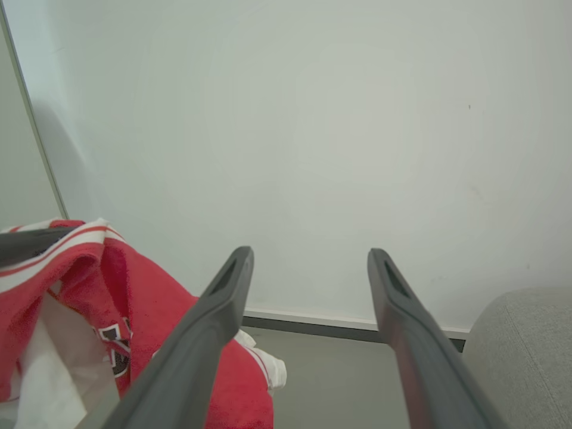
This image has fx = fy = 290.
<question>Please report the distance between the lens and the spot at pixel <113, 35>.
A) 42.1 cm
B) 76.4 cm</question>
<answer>B) 76.4 cm</answer>
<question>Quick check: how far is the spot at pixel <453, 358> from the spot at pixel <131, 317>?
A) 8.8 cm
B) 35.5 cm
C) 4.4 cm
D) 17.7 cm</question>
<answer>D) 17.7 cm</answer>
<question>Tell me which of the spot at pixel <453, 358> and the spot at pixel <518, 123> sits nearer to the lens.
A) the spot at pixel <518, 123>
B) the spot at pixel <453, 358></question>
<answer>B) the spot at pixel <453, 358></answer>
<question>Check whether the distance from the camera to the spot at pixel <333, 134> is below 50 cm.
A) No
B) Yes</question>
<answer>A) No</answer>
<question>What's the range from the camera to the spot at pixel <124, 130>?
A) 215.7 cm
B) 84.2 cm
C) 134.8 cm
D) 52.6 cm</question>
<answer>B) 84.2 cm</answer>
